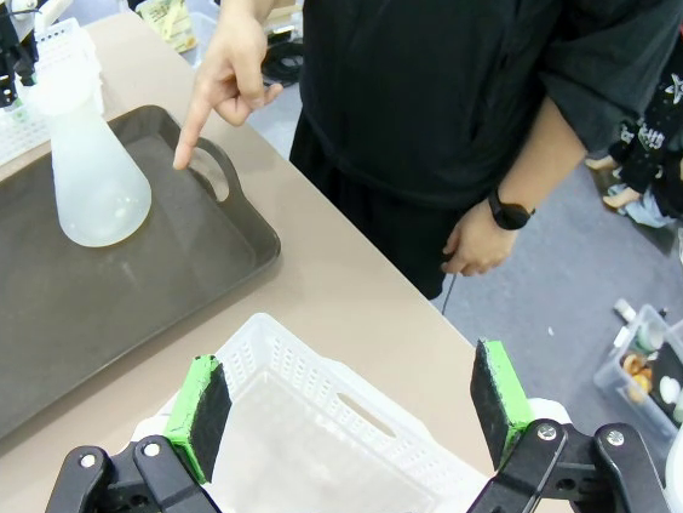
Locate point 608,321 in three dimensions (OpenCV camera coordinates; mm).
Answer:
(1084, 266, 1542)

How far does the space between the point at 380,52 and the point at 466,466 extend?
0.389 meters

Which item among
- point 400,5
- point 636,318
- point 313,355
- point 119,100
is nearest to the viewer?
point 313,355

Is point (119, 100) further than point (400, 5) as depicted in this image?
Yes

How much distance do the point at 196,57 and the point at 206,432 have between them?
236.2cm

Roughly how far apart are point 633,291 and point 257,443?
1.905 meters

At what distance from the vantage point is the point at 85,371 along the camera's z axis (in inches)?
13.16

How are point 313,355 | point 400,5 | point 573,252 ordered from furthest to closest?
point 573,252
point 400,5
point 313,355

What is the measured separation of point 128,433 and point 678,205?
2.405 m

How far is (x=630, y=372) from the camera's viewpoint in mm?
1281

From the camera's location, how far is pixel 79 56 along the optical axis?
0.573m

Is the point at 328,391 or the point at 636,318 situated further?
the point at 636,318

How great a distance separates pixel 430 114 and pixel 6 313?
48.6 cm

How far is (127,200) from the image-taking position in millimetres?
386

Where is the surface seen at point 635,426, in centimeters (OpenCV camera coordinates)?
(108.2, 62.6, 127.6)

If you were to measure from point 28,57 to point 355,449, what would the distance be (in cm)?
58.2

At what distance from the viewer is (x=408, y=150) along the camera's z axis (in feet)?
1.594

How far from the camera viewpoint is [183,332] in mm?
373

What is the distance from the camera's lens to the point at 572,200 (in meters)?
1.906

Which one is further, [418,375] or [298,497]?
[418,375]

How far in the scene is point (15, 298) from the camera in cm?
35.7

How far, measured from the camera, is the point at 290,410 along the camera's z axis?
34.7 centimetres

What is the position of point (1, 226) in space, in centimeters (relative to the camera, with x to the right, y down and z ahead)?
(-39.2, -3.5, 39.8)
